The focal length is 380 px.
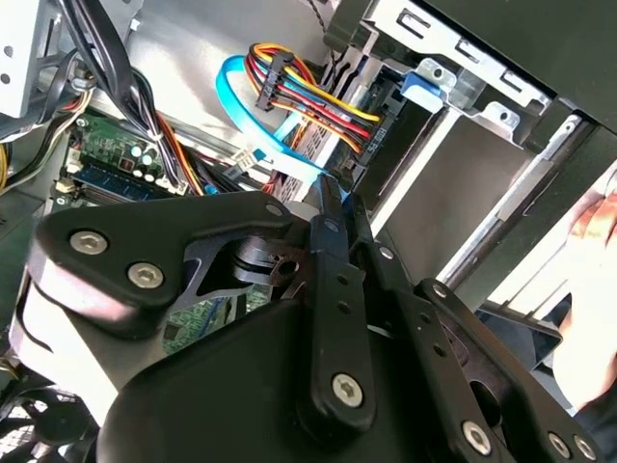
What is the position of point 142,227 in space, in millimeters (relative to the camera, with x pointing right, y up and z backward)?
(-35, 0, -81)

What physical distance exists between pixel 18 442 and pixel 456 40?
15.50 inches

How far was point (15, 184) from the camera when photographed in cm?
29.4

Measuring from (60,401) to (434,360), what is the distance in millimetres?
362

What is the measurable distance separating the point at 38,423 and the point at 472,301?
34.3cm

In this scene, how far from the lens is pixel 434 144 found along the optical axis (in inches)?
6.56

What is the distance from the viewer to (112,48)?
0.555 feet

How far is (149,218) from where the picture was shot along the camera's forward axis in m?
0.084

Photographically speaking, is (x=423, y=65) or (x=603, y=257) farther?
(x=603, y=257)

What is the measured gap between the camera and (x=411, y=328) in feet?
0.286

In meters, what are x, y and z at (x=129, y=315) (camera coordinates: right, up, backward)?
(-0.031, -0.015, -0.066)

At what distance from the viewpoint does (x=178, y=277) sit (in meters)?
0.074

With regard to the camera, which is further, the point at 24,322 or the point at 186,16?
the point at 186,16

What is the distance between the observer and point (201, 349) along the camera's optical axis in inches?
2.67

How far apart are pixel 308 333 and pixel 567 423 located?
63 mm

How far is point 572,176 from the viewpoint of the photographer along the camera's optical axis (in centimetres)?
15.7

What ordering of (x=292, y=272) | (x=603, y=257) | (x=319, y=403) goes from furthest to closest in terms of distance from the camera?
(x=603, y=257) > (x=292, y=272) > (x=319, y=403)

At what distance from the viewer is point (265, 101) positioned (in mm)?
158

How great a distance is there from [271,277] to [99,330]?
5.1 centimetres

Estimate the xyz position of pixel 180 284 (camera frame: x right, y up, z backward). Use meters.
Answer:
(-0.025, -0.011, -0.074)

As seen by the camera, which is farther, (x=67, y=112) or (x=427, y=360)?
(x=67, y=112)

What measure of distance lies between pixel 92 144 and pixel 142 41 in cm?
8.6

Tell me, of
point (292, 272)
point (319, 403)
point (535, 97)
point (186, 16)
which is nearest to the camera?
point (319, 403)
